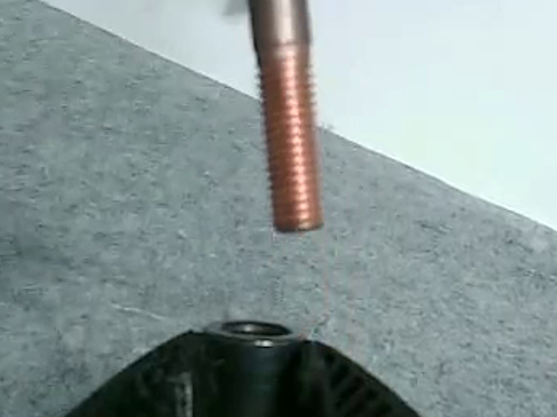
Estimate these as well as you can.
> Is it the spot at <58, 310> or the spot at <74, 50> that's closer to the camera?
the spot at <58, 310>
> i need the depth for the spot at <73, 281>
31.5 cm
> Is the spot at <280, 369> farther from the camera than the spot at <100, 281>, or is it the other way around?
the spot at <100, 281>
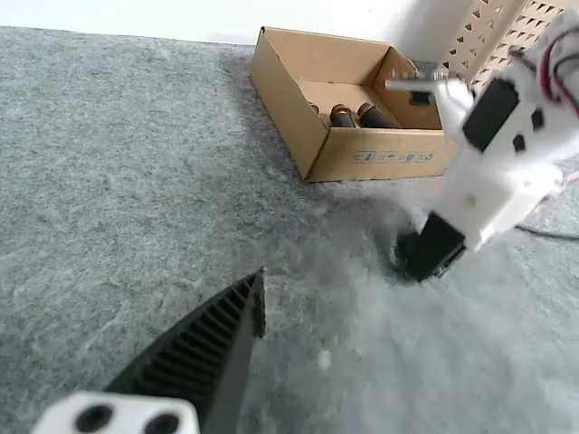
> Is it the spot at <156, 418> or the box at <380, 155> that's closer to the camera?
the spot at <156, 418>
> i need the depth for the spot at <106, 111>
30.6 cm
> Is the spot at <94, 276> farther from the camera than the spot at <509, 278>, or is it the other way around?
the spot at <509, 278>
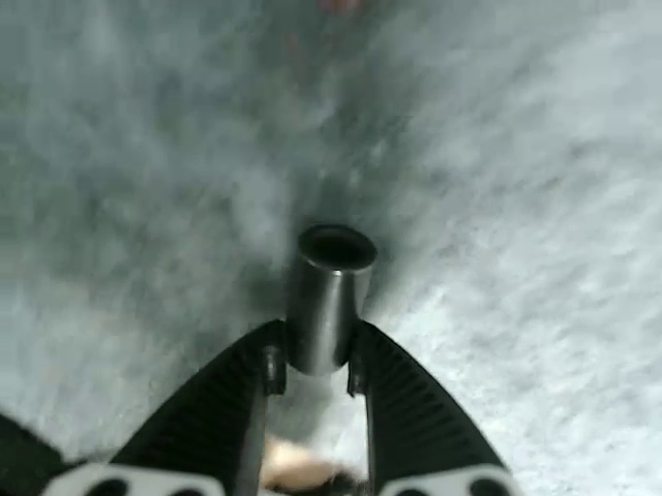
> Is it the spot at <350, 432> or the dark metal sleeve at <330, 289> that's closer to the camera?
the dark metal sleeve at <330, 289>
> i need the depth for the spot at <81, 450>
15.7 cm
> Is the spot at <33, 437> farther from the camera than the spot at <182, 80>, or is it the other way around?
the spot at <33, 437>
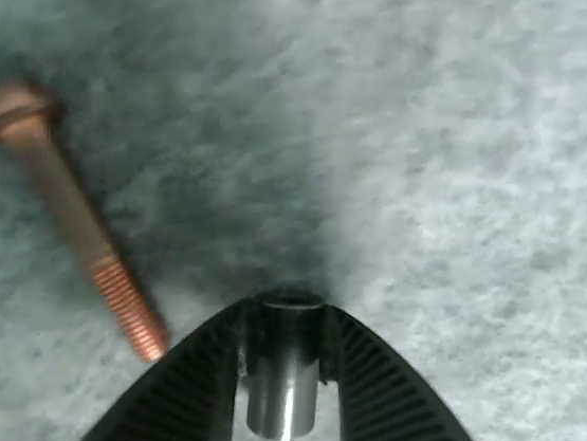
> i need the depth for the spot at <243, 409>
12.9 cm
